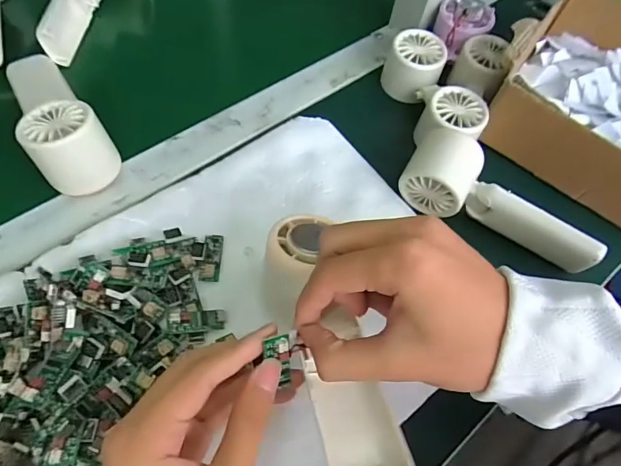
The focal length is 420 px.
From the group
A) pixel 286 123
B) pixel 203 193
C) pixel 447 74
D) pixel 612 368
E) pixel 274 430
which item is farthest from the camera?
pixel 447 74

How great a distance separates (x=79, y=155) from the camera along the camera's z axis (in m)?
0.321

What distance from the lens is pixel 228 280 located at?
318mm

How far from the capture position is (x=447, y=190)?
12.99 inches

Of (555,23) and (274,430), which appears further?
(555,23)

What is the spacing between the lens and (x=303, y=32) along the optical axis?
88.5cm

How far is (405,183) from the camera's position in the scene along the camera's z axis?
1.147ft

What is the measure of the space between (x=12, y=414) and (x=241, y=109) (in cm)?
29.3

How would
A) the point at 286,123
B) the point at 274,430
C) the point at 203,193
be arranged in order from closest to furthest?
the point at 274,430 < the point at 203,193 < the point at 286,123

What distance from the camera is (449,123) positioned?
14.33 inches

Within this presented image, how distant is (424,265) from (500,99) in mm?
241

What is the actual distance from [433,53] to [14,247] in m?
0.396

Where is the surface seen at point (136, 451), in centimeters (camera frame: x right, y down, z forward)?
(-7.9, 9.9, 19.3)

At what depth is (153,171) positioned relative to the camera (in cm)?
36.8

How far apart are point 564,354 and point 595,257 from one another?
178 mm

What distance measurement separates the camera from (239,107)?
16.00 inches

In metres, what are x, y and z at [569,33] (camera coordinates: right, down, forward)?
(0.286, -0.220, 0.457)

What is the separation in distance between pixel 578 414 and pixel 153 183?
1.104 feet

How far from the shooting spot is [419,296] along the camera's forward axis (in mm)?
191

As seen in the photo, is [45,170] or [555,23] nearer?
[45,170]

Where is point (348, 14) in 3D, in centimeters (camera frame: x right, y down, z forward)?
(7.8, -44.6, 85.7)

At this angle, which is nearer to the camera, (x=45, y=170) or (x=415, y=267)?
(x=415, y=267)

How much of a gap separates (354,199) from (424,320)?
17.9 centimetres
